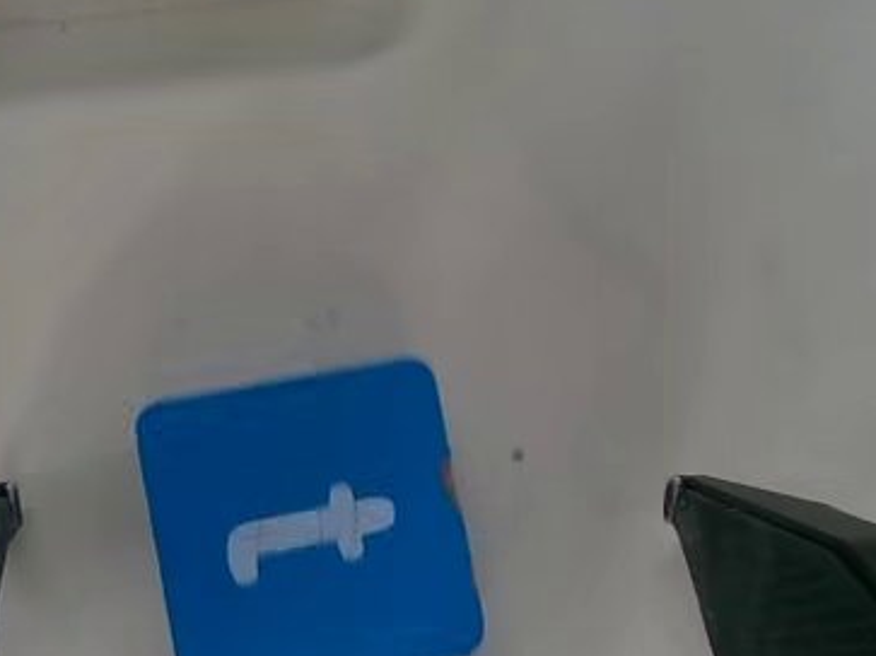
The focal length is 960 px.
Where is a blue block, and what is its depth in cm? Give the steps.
Pixel: (312, 553)
Endpoints: (160, 561), (454, 504)
Span in pixels = sqrt((454 - 160)**2 + (561 - 504)**2) = 299 px
Real span ~ 2.9 cm
Depth = focal length * real span / span in pixels = 960 * 2.9 / 299 = 9.3 cm
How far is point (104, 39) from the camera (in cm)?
10.6
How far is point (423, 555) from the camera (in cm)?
9.2
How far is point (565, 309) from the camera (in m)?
0.108
